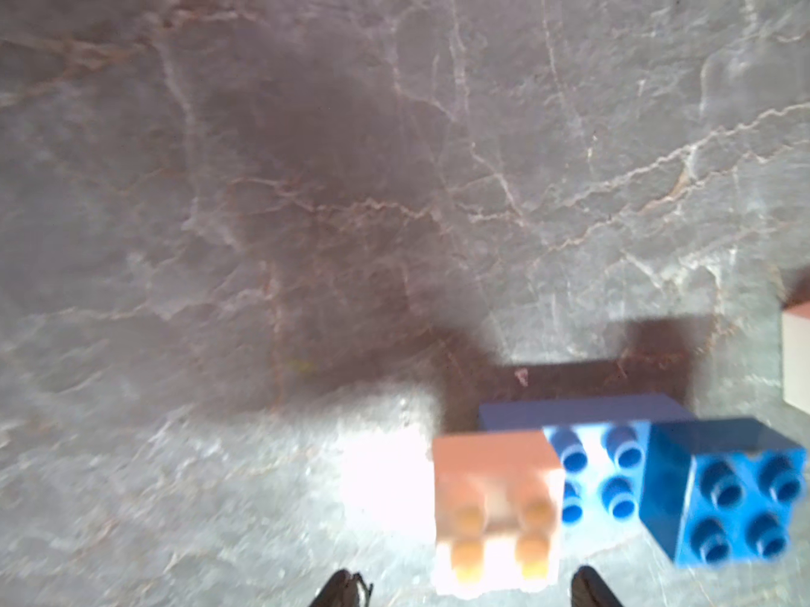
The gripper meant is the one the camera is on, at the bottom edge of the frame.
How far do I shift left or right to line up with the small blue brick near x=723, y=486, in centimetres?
6.4 cm right
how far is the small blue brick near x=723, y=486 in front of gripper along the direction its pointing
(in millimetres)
roughly 15 mm
